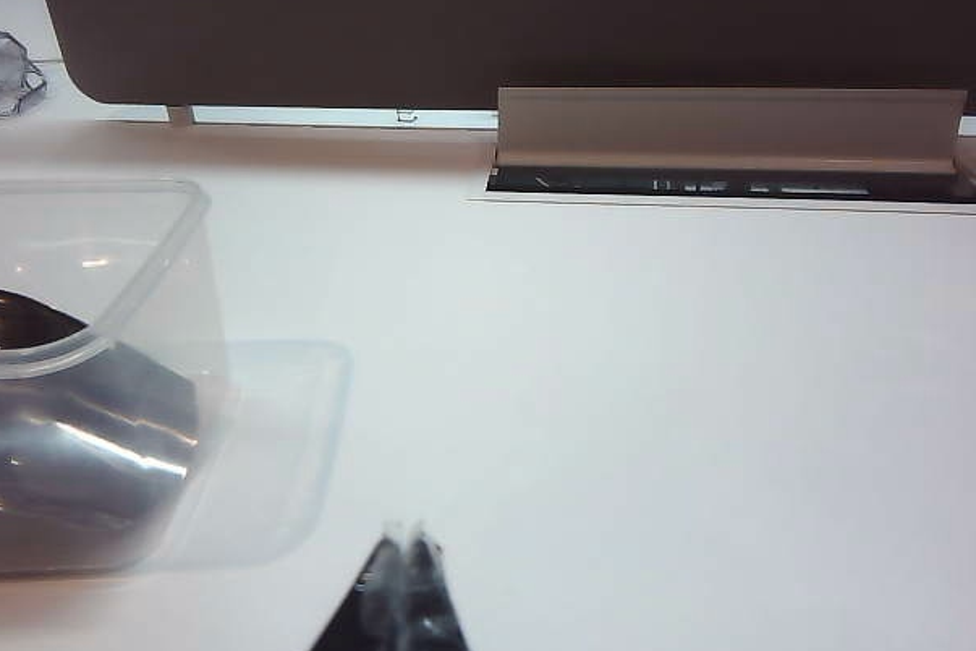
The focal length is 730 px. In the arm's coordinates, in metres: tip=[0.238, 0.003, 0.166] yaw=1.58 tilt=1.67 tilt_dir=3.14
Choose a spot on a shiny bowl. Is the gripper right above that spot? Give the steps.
Shiny bowl: pixel (54, 451)
Where the gripper would land: below the picture
Error right in the picture ≈ -0.146 m
Error up in the picture ≈ 0.134 m
Picture right, in the arm's axes = (cos(yaw), sin(yaw)) = (cos(1.58), sin(1.58)) = (-0.009, 1.000)
Picture up, in the arm's axes = (-sin(yaw), cos(yaw)) = (-1.000, -0.009)
Move = error right × picture right + error up × picture up = -0.146 × (-0.009, 1.000) + 0.134 × (-1.000, -0.009) = (-0.133, -0.147) m
New position = tip + move = (0.238, 0.003) + (-0.133, -0.147) = (0.105, -0.144) m
Distance to move = √((-0.133)² + (-0.147)²) = 0.198 m
Lined up (within 0.02 m)? 0.198 ≥ 0.02, so no
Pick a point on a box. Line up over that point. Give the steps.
Box: pixel (78, 353)
Where the gripper would land: below the picture
Error right in the picture ≈ -0.115 m
Error up in the picture ≈ 0.120 m
Picture right, in the arm's axes = (cos(yaw), sin(yaw)) = (cos(1.58), sin(1.58)) = (-0.009, 1.000)
Picture up, in the arm's axes = (-sin(yaw), cos(yaw)) = (-1.000, -0.009)
Move = error right × picture right + error up × picture up = -0.115 × (-0.009, 1.000) + 0.120 × (-1.000, -0.009) = (-0.119, -0.116) m
New position = tip + move = (0.238, 0.003) + (-0.119, -0.116) = (0.119, -0.113) m
Distance to move = √((-0.119)² + (-0.116)²) = 0.166 m
Already lined up (within 0.02 m)? 0.166 ≥ 0.02, so no
